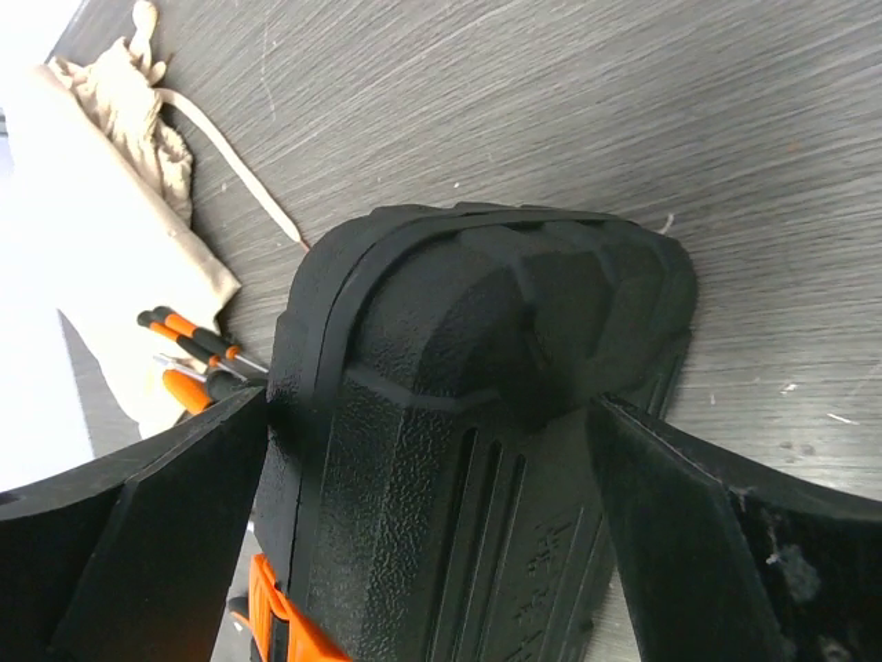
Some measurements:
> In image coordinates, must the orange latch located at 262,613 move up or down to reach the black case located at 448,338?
up
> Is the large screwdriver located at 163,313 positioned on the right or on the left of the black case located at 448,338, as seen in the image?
left
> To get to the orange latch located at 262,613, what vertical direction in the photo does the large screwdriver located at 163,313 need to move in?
down
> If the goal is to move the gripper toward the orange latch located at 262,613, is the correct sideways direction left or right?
left
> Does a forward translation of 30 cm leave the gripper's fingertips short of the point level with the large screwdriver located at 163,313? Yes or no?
no
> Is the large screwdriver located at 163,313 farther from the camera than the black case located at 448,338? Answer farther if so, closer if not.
farther
